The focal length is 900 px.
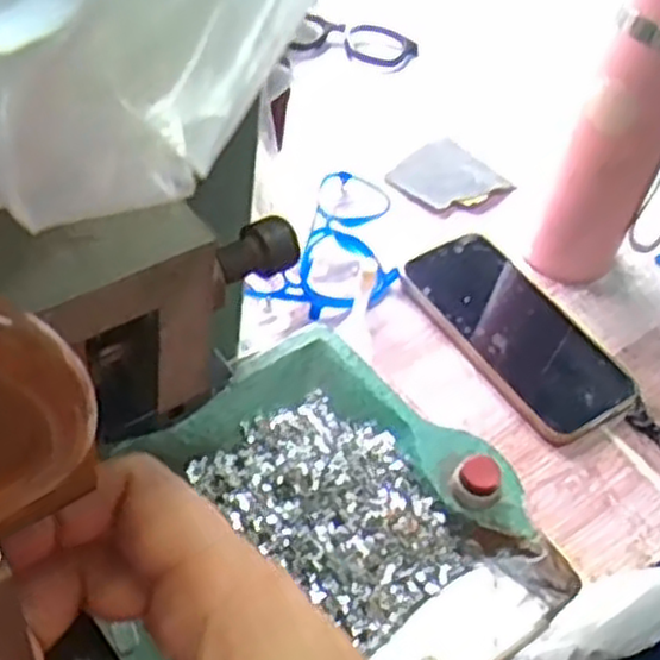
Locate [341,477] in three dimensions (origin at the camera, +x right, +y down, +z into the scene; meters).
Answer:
(0.006, 0.070, 0.424)

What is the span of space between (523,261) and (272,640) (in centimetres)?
48.7

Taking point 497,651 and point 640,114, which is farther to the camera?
point 640,114

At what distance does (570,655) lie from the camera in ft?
1.498

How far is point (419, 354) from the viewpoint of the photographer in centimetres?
57.8

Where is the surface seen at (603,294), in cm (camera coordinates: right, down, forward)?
(18.8, -2.4, 62.7)

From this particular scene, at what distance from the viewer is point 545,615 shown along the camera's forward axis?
0.392 metres

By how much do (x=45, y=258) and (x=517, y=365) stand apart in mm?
453

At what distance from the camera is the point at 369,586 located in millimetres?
394

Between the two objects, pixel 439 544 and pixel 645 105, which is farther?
pixel 645 105

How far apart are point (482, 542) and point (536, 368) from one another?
183 millimetres

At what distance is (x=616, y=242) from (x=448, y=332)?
0.435 ft

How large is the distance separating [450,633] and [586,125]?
33.2 cm

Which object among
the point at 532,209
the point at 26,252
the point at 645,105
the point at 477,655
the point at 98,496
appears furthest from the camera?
the point at 532,209

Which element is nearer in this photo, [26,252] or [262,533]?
[26,252]

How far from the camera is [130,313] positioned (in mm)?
156

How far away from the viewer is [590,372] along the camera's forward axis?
0.575 metres

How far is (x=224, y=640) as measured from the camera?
20.2cm

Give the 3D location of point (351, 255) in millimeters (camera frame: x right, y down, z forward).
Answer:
(14, -50, 600)

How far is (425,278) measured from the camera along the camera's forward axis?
0.598 metres

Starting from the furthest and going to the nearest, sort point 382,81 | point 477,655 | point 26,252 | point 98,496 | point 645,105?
point 382,81, point 645,105, point 477,655, point 98,496, point 26,252

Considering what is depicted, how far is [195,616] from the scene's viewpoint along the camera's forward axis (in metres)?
0.208

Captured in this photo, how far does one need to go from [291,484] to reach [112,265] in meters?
0.283
